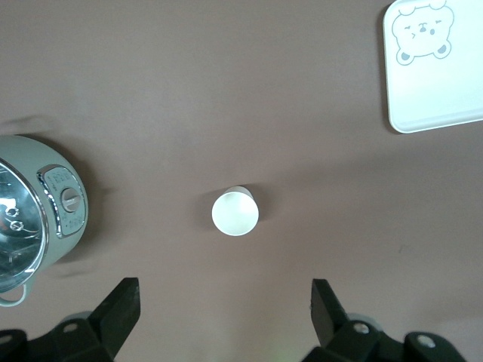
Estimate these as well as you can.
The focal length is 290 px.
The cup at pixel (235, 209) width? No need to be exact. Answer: 8 cm
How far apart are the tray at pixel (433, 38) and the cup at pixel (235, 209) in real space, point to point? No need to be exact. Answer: 44 cm
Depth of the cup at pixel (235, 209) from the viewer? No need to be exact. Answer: 48 cm
